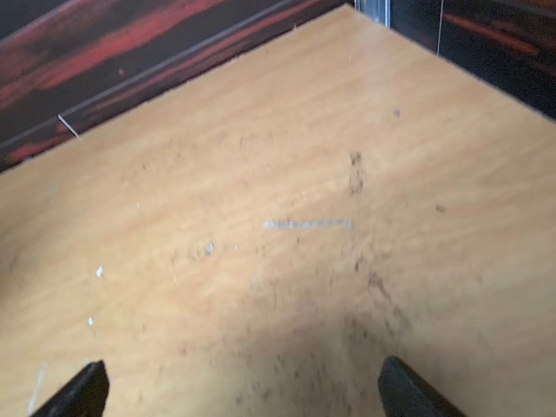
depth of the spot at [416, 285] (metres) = 0.170
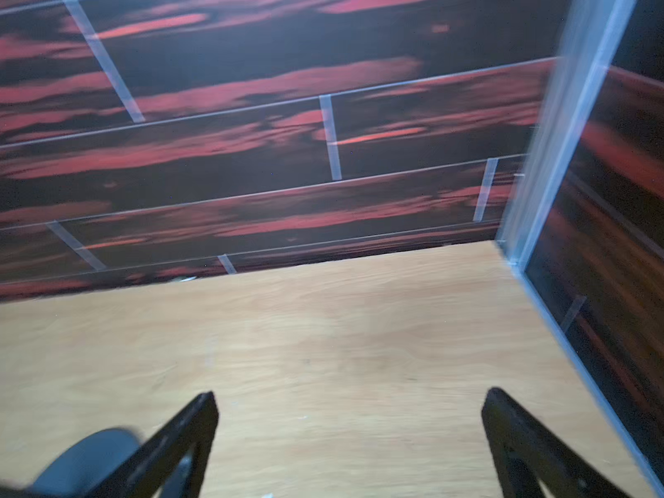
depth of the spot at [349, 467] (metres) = 0.286
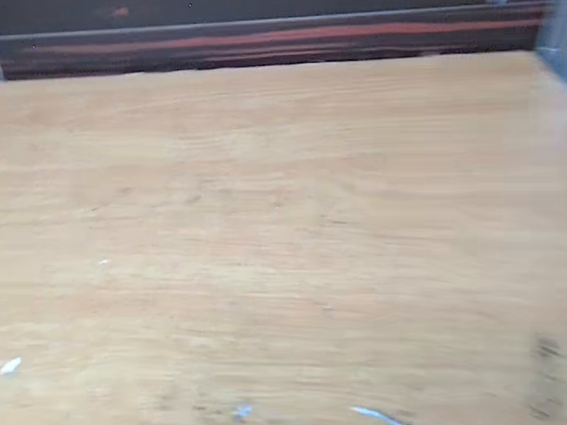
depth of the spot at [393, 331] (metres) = 0.270
